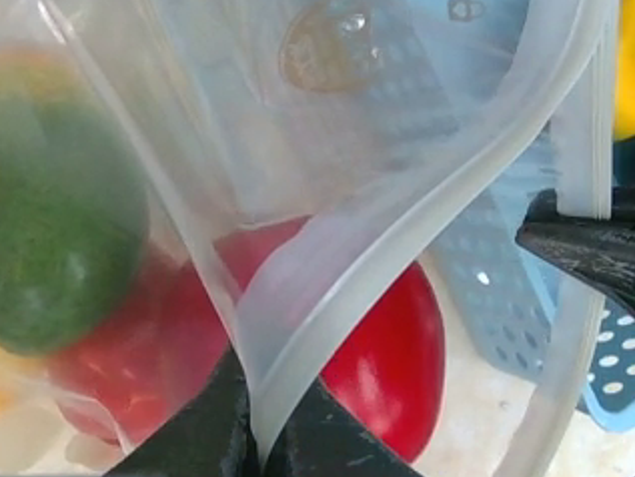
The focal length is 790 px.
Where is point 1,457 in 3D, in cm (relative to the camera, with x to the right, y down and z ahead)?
(-12.7, 8.8, 30.4)

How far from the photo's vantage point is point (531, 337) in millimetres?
334

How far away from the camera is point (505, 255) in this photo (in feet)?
1.028

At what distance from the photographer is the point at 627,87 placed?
34.9 centimetres

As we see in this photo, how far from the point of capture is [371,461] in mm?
89

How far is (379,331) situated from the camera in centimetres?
19.7

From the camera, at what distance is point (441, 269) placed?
1.227 ft

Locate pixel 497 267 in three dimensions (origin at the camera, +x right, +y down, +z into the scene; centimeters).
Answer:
(7.3, 1.2, 32.4)

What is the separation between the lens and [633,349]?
35.5 cm

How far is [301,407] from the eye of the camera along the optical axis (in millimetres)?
107

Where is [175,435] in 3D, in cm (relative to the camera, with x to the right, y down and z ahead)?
(-1.8, 2.4, 9.5)

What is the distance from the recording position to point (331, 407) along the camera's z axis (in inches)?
4.26
